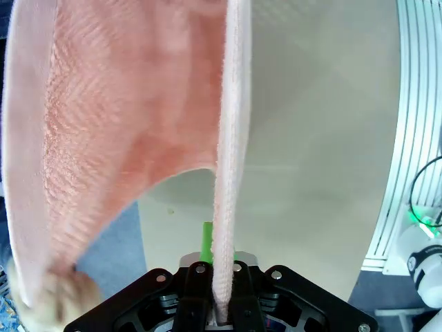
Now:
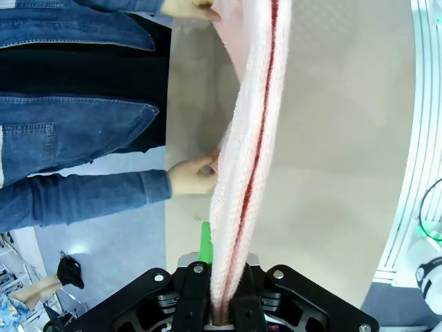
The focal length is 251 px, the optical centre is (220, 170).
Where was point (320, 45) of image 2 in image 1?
[293, 20]
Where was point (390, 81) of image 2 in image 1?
[372, 56]
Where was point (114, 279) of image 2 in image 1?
[107, 273]
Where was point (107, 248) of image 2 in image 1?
[97, 242]
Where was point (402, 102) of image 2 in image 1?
[387, 79]
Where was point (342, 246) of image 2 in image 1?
[325, 236]
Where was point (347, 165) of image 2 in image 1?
[327, 149]
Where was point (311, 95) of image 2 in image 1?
[284, 74]
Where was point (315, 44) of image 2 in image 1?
[287, 19]
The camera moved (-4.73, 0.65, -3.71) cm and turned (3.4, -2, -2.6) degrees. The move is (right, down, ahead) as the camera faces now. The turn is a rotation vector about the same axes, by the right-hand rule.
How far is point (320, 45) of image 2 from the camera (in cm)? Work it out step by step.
Match in image 1: (293, 20)
Lens distortion: too large to triangulate
Depth by eye ≈ 47.1 cm
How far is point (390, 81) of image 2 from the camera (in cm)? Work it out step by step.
Match in image 1: (372, 56)
Lens distortion: too large to triangulate
Depth by eye ≈ 43.2 cm
